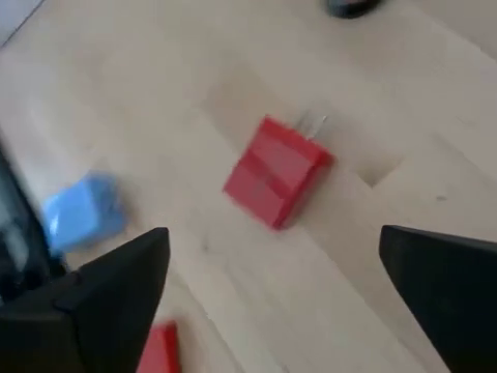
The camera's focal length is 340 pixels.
Input: How deep is the red block relative to the fingertips, in the gripper's pointing direction?
Output: 9.2 centimetres
